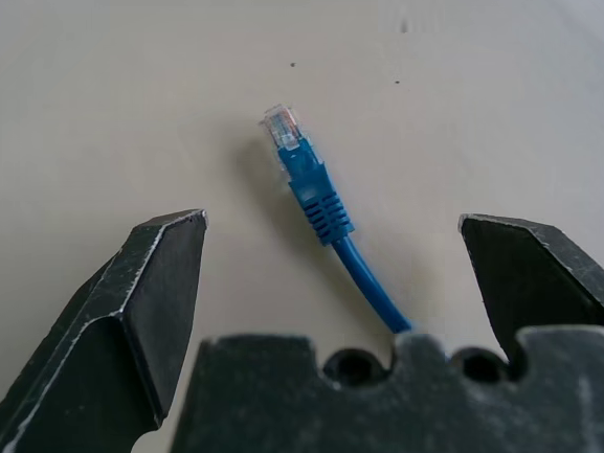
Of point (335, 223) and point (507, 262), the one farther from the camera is point (335, 223).
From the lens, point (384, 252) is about 11.9 cm away.
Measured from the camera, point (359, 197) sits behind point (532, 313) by 4.9 cm.
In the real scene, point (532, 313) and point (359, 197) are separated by 6.0 cm, point to point.
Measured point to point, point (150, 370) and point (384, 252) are 7.3 cm apart.
